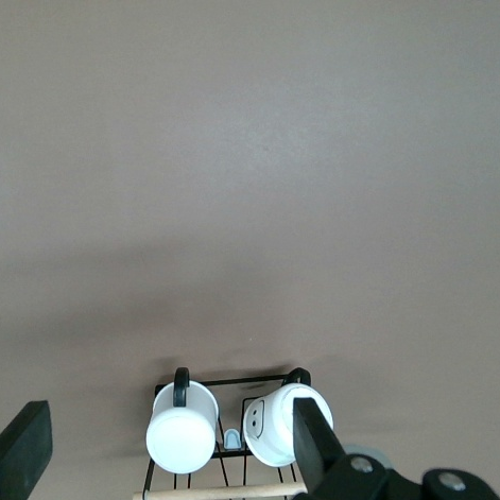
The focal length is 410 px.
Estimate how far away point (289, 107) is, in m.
0.581
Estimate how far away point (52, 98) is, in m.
0.586
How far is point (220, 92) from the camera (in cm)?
57.9
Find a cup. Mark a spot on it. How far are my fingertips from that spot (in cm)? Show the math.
Where the fingertips would meet: at (173, 406), depth ≈ 16.4 cm
Cup: at (182, 429), depth ≈ 50.2 cm
Ahead = object depth − fingertip depth = 50.2 − 16.4 = 33.8 cm
Right of the fingertips ≈ -1.1 cm
Down from the fingertips ≈ 15.3 cm
Distance = √(ahead² + right² + down²) = √(33.8² + (-1.1)² + 15.3²) = 37.1 cm
